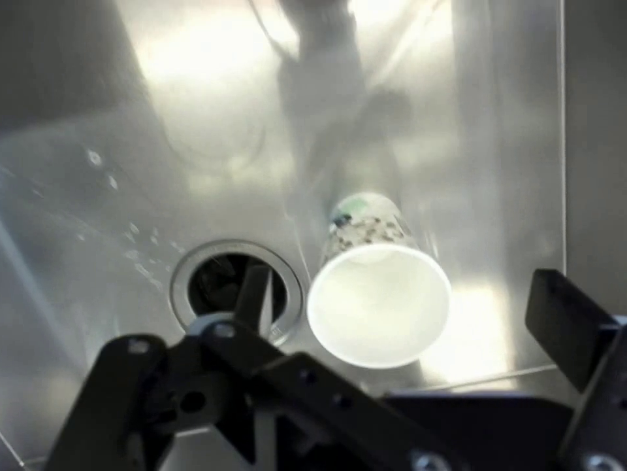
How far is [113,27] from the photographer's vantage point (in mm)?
319

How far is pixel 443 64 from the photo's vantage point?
33.2cm

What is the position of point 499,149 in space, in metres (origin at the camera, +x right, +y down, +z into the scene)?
(0.139, -0.064, 0.360)

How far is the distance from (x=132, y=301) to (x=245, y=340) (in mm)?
344

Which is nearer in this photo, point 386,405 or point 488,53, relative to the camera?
point 386,405

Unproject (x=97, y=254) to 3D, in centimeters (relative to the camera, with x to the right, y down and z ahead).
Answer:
(-18.2, 1.6, 40.1)

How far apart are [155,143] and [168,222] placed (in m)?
0.07

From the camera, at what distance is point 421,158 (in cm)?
36.4

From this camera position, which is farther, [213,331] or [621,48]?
[621,48]

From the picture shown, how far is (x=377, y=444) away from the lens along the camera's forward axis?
0.07 meters

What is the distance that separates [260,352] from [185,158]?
0.928 feet

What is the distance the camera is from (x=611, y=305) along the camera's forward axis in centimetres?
41.9

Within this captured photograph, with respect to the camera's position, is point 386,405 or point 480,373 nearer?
point 386,405

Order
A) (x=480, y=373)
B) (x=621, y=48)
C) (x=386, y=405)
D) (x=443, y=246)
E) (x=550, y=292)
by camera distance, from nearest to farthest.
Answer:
(x=386, y=405)
(x=550, y=292)
(x=621, y=48)
(x=443, y=246)
(x=480, y=373)

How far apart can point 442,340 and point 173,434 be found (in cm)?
36.8

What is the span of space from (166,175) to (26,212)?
121 mm

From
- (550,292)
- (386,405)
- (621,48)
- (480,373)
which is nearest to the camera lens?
(386,405)

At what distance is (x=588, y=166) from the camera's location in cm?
35.8

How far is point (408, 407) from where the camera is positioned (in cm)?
9.2

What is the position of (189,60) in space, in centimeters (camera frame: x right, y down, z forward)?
(-8.5, -12.0, 32.9)

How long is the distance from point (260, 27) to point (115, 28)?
0.10 metres

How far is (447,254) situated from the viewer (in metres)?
0.40

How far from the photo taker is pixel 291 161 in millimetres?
365
